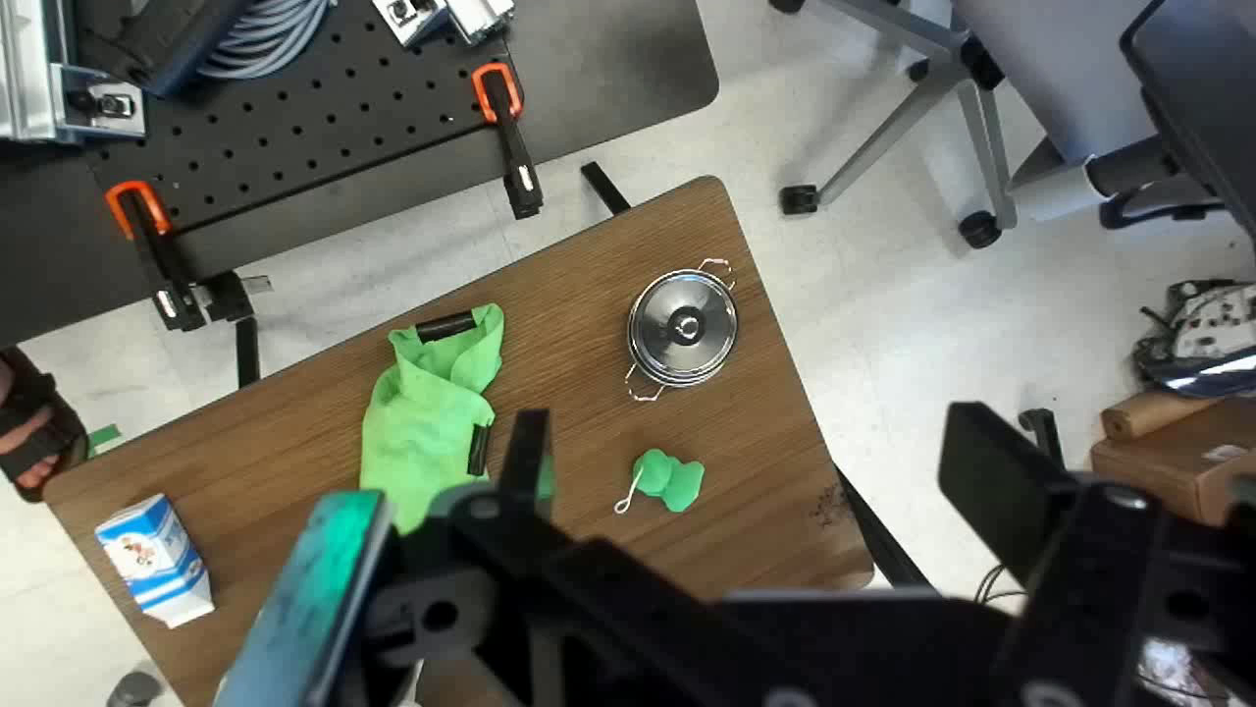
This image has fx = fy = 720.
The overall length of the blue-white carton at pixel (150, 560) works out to 11.2 centimeters.
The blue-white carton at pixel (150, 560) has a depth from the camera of 57.8 centimeters.
